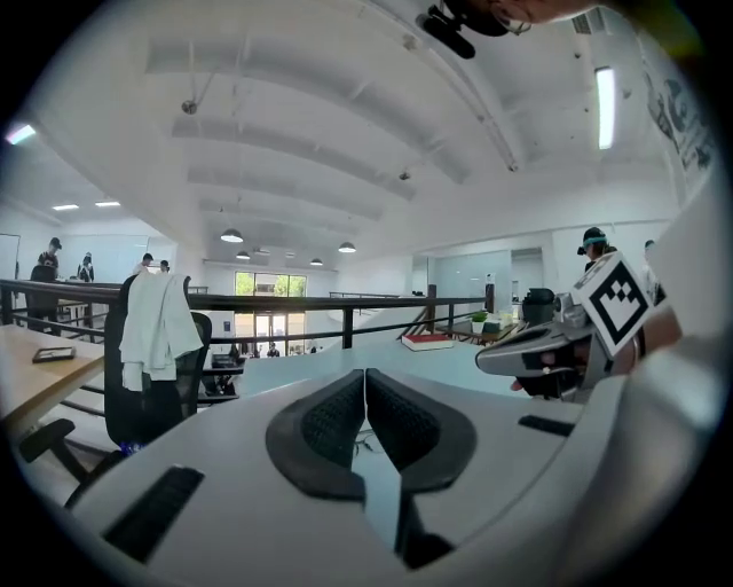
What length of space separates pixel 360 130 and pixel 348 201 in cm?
244.1

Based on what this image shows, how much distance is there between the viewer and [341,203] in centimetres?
463.6

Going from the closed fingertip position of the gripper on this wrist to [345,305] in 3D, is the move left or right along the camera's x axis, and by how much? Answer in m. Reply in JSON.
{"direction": "left", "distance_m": 0.131}

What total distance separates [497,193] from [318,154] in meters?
3.68

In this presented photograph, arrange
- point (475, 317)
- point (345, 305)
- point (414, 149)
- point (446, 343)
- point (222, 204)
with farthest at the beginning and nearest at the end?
point (222, 204)
point (414, 149)
point (475, 317)
point (345, 305)
point (446, 343)

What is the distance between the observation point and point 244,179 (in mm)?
3168

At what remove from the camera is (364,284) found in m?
5.80

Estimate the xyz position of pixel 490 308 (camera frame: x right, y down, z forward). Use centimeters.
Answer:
(242.0, 41.2, 285.6)

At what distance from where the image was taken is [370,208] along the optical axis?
16.787 ft

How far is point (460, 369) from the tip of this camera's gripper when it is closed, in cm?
71.2

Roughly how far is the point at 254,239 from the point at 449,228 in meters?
5.73

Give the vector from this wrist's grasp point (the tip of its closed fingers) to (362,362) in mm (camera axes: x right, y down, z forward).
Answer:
(-16, 281, 616)

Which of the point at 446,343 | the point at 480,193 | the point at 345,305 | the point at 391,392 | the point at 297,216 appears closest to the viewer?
the point at 391,392

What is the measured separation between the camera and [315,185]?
3884 millimetres

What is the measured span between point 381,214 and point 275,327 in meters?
5.59

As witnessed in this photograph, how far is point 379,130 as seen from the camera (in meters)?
2.29

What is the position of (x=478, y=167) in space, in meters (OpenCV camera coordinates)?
(2.412, -2.535, 2.822)

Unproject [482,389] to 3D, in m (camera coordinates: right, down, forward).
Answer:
(0.394, 0.339, 0.458)

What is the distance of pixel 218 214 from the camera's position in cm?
383.2

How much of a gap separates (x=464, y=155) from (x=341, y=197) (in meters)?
3.25

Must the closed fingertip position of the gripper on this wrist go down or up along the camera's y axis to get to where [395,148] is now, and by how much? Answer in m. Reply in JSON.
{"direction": "up", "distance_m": 2.694}

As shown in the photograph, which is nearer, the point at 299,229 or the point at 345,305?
the point at 345,305

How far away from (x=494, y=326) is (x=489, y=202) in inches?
117.52

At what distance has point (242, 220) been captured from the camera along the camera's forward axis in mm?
4375

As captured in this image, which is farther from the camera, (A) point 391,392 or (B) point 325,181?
(B) point 325,181

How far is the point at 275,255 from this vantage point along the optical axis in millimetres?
5630

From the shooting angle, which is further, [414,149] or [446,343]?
[414,149]
